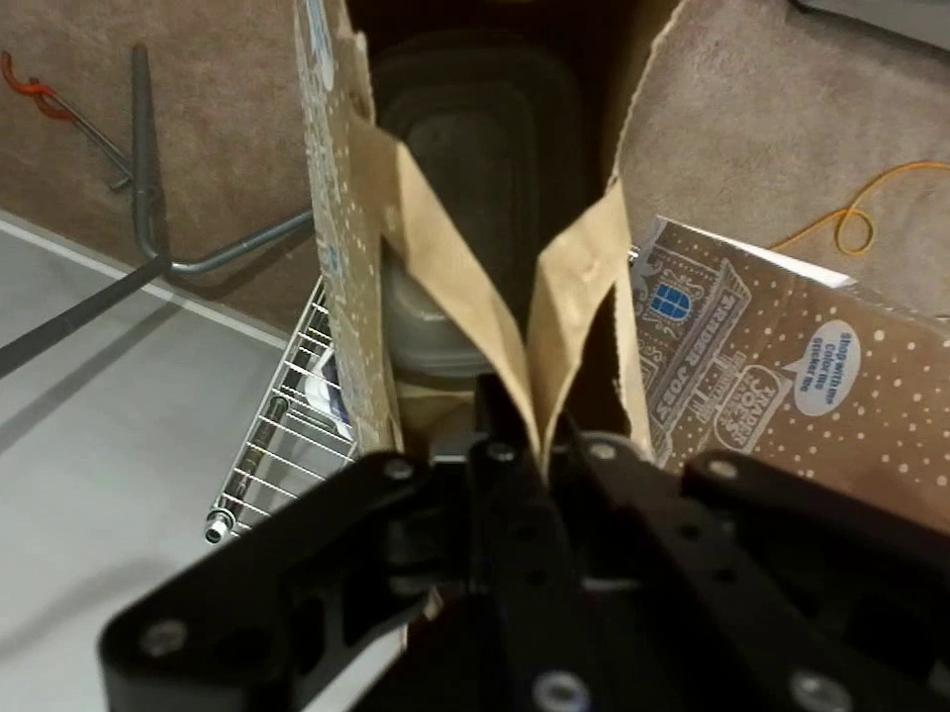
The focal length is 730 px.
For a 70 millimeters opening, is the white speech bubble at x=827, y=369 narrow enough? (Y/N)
Y
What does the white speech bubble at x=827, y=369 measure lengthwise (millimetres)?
roughly 49 millimeters
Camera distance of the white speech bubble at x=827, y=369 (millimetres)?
roughly 403 millimeters
